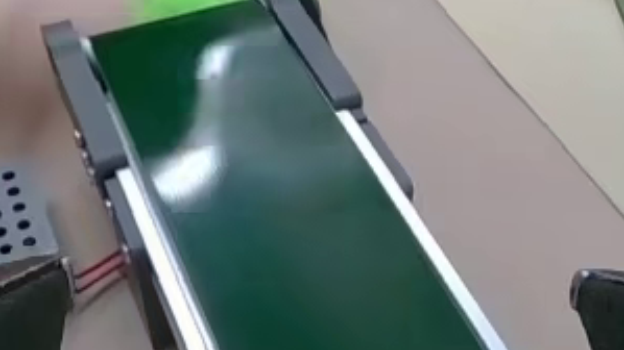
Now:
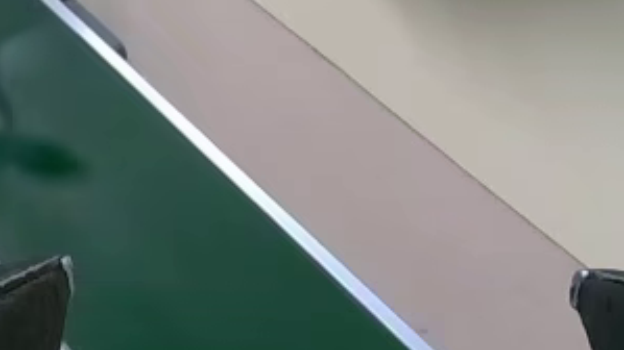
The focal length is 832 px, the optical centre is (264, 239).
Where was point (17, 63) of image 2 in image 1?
[302, 185]
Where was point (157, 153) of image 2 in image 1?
[426, 317]
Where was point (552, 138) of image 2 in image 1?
out of view
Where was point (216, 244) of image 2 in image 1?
out of view
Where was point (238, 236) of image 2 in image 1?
out of view
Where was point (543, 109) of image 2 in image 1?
out of view
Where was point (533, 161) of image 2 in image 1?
out of view
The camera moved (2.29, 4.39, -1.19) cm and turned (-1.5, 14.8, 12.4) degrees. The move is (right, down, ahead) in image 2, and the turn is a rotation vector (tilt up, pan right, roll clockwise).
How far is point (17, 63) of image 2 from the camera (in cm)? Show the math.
In image 1: (302, 185)
Lens distortion: small
With the camera's turn undone = (302, 185) rotated by (1.5, -14.8, -12.4) degrees = (70, 178)
Parallax in y = 178 - 63 = 115 px
Pixels from centre = 178 - 239 = -61 px
Depth = (focal length * move down - pixels from centre * move ahead) / parallax = (832 * 4.39 - (-61) * (-1.19)) / 115 = (3652.48 - 72.59) / 115 = 3579.89 / 115 = 31.1 cm
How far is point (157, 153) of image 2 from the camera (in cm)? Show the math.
In image 1: (426, 317)
Lens distortion: small
With the camera's turn undone = (426, 317) rotated by (1.5, -14.8, -12.4) degrees = (221, 281)
Parallax in y = 281 - 153 = 128 px
Pixels from centre = 281 - 239 = 42 px
Depth = (focal length * move down - pixels from centre * move ahead) / parallax = (832 * 4.39 - 42 * (-1.19)) / 128 = (3652.48 - (-49.98)) / 128 = 3702.46 / 128 = 28.9 cm
